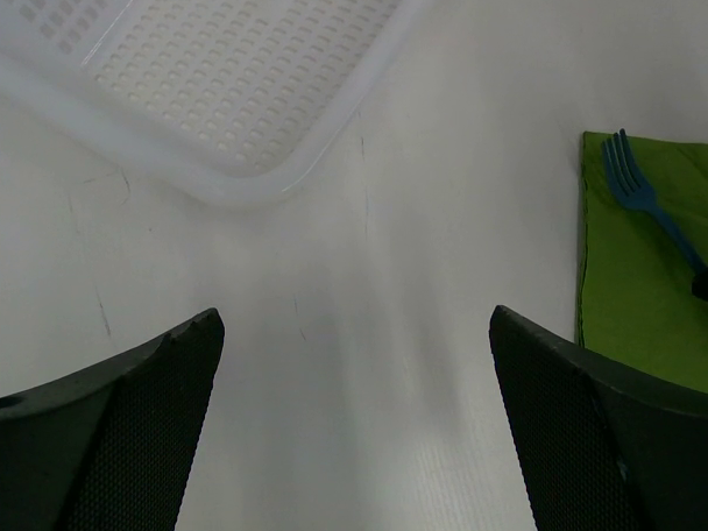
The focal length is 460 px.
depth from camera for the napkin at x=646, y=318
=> Measured from the camera, the napkin at x=646, y=318 is 26.3 centimetres away.
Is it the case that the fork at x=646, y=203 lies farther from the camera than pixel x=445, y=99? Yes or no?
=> no
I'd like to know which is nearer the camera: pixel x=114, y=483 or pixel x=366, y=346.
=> In this photo, of pixel x=114, y=483 and pixel x=366, y=346, the one closer to the camera is pixel x=114, y=483.
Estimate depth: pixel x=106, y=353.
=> As far as I can tell, pixel x=106, y=353 is 28.4 centimetres from the camera.
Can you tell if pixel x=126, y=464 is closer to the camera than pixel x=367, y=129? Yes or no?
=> yes
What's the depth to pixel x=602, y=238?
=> The camera sees pixel x=602, y=238 at a depth of 27.6 centimetres.
